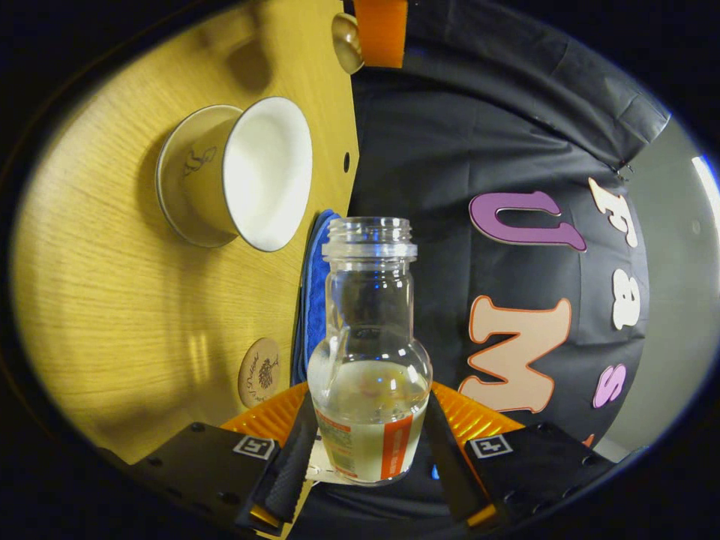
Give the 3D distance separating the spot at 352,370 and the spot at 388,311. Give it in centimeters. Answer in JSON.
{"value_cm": 3.1}

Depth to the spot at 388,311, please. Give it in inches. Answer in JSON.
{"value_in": 3.6}

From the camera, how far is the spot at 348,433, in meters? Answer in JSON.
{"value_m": 0.080}

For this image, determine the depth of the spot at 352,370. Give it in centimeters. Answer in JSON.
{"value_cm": 8.8}

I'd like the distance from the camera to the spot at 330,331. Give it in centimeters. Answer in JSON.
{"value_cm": 10.1}

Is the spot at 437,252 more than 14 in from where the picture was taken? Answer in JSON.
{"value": true}

